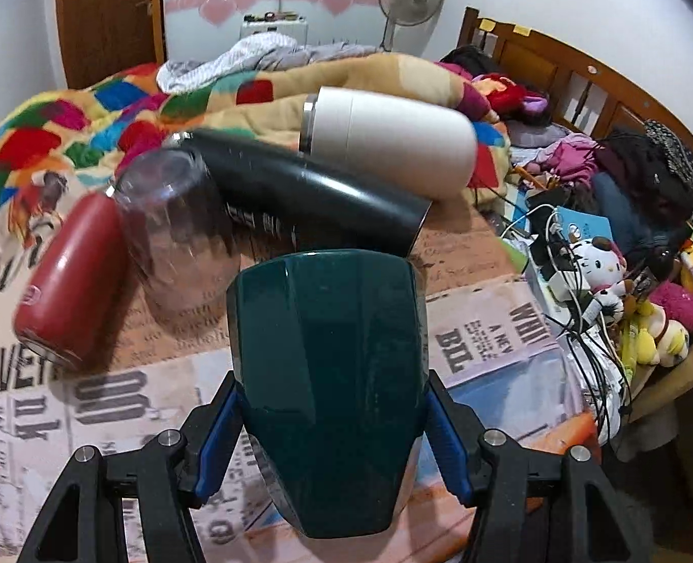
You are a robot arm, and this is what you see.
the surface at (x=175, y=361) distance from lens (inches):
6.4
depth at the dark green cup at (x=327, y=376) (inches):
3.2
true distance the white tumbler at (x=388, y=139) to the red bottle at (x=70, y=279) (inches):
9.1
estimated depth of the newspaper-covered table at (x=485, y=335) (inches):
7.9
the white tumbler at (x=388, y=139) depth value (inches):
8.4
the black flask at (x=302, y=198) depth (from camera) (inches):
7.0
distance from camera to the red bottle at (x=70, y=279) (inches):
5.0
